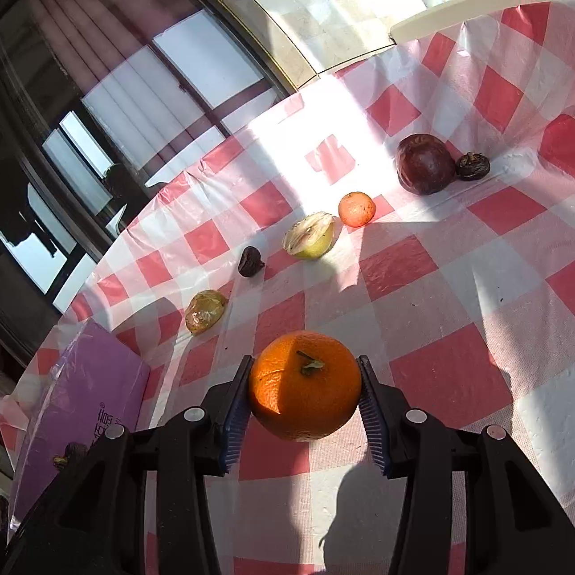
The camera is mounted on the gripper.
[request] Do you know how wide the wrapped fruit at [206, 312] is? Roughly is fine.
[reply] roughly 6 centimeters
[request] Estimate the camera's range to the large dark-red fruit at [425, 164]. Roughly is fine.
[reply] roughly 22 centimeters
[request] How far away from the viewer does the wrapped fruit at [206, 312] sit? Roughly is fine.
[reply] roughly 31 centimeters
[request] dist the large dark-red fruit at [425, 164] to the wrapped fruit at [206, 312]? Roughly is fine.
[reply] roughly 29 centimeters
